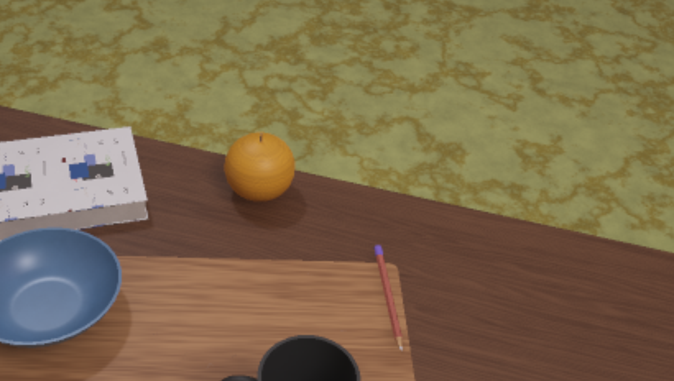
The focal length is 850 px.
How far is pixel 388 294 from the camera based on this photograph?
2.789ft

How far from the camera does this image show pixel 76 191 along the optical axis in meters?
0.890

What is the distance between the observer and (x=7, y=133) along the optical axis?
0.992 m

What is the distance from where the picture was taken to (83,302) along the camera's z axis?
0.809 m

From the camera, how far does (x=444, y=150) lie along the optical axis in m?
2.064

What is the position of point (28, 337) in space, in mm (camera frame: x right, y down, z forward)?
(-280, 134, 773)

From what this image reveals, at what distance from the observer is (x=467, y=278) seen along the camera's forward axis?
88.8 centimetres

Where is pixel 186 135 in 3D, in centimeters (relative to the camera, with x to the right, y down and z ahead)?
(-35.8, -13.1, 201.5)

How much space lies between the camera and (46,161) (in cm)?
92.0

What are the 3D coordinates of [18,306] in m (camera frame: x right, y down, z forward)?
(-0.299, 0.109, 0.799)

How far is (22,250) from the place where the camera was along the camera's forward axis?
2.712 ft

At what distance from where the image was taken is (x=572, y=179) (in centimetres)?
202.4
